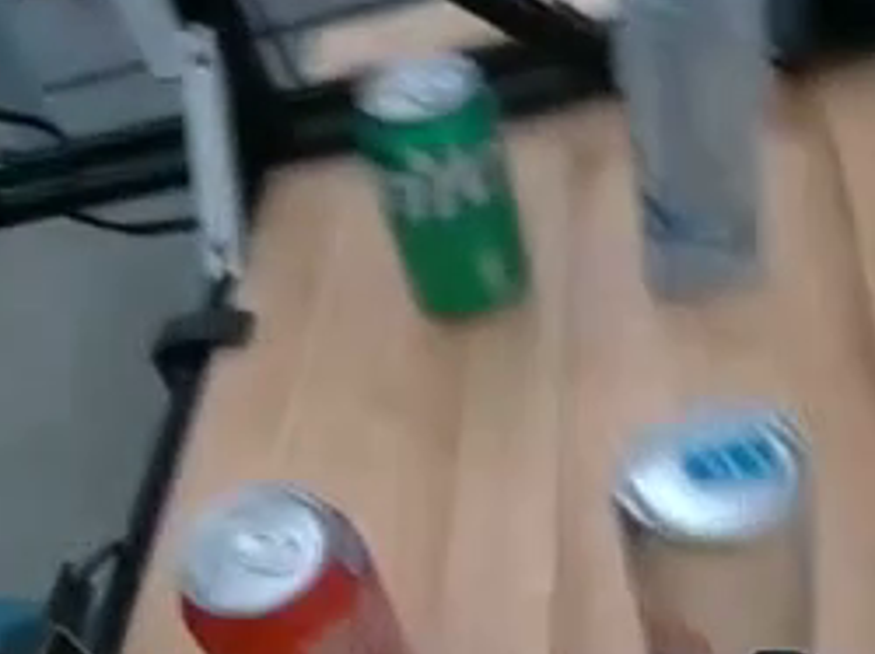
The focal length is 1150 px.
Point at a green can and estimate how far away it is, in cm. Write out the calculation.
Location: (428, 138)
Edge pixels: (414, 62), (469, 311)
Size in pixels = √((469 − 414)² + (311 − 62)²) = 255 px
Physical size ≈ 12.4 cm
Depth = focal length × physical size / size in pixels = 1150 × 12.4 / 255 = 55.9 cm
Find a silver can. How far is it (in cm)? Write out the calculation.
Location: (694, 71)
Edge pixels: (630, 119), (766, 108)
Size in pixels = √((766 − 630)² + (119 − 108)²) = 136 px
Physical size ≈ 5.6 cm
Depth = focal length × physical size / size in pixels = 1150 × 5.6 / 136 = 47.4 cm
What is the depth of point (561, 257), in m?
0.603
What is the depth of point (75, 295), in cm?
226.2
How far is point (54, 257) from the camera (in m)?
2.391
